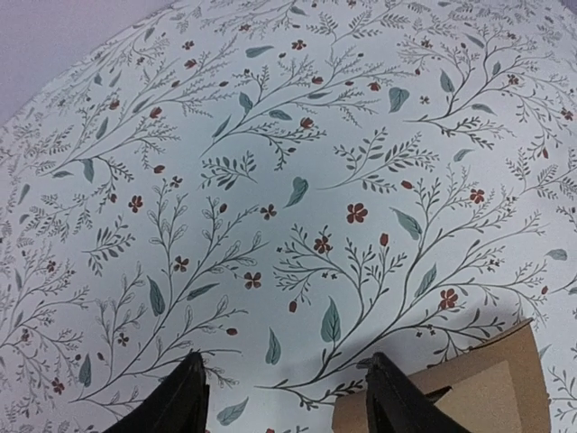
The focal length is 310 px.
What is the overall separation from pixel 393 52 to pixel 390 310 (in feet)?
0.83

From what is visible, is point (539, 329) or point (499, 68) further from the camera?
point (499, 68)

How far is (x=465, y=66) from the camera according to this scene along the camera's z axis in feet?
0.87

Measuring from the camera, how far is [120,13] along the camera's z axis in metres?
0.36

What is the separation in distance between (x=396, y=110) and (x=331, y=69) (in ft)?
0.26

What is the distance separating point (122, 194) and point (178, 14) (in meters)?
0.29

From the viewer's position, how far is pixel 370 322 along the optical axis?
202mm

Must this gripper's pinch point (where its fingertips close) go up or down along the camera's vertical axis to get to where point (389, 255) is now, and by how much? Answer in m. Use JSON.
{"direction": "up", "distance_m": 0.020}

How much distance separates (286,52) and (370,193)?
0.18m

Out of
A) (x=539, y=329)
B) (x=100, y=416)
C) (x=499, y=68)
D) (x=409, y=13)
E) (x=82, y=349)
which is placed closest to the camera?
(x=539, y=329)

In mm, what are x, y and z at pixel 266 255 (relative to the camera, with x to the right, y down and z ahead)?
(-15, 33, 230)

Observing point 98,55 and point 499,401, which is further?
point 98,55

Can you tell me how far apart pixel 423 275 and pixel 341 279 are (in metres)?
0.06

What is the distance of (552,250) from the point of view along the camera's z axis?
192 millimetres

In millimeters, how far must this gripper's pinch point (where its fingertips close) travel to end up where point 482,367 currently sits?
121

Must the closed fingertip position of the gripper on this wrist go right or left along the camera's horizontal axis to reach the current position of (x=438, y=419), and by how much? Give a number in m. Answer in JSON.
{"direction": "right", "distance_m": 0.035}

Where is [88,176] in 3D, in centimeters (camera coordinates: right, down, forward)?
(-21.6, -3.8, 28.9)

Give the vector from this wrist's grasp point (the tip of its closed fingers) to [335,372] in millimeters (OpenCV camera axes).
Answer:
(35, 60, 101)

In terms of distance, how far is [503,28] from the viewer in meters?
0.28

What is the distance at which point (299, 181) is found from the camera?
0.25m

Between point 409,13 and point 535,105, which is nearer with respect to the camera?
point 535,105

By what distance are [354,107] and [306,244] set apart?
0.433 ft

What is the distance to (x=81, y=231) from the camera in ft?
0.88

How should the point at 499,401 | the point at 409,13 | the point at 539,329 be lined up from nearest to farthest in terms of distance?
the point at 499,401 < the point at 539,329 < the point at 409,13

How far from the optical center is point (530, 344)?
0.554 feet

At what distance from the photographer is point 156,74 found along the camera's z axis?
325 millimetres

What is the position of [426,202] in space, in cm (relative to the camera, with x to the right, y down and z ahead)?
(11.1, -0.7, 22.5)
